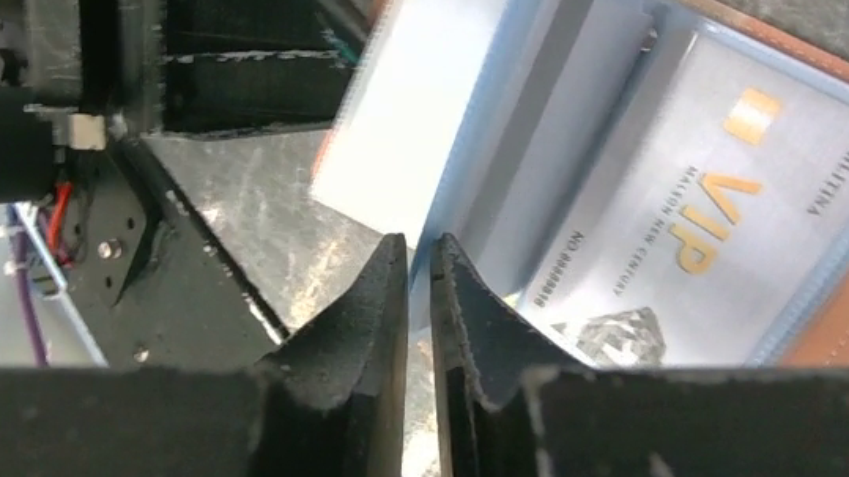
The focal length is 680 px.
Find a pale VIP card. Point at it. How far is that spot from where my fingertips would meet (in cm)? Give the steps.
Where the fingertips would meet: at (419, 246), depth ~ 15.0 cm
Pale VIP card: at (756, 167), depth ~ 15.3 cm
Ahead = object depth - fingertip depth = 15.3 - 15.0 = 0.3 cm
Right of the fingertips ~ 7.6 cm
Down from the fingertips ~ -1.7 cm
Straight-line distance = sqrt(ahead**2 + right**2 + down**2) = sqrt(0.3**2 + 7.6**2 + (-1.7)**2) = 7.8 cm
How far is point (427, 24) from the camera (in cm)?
18.4
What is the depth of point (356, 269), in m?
0.250
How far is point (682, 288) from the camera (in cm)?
16.6
